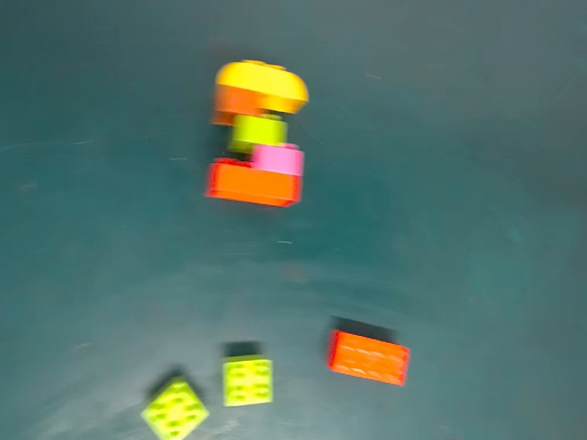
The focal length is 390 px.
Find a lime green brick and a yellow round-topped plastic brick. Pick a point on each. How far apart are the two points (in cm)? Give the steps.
Lime green brick: pixel (176, 411), depth: about 28.7 cm
Yellow round-topped plastic brick: pixel (269, 80), depth: about 30.2 cm
Offset in the image plane: about 24.4 cm
Depth offset = 30.2 - 28.7 = 1.5 cm
Straight-line distance = sqrt(offset in the image plane^2 + depth offset^2) = sqrt(24.4^2 + 1.5^2) = 24.4 cm
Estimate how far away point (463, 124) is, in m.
0.394
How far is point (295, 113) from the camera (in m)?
0.345
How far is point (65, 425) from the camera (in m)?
0.284
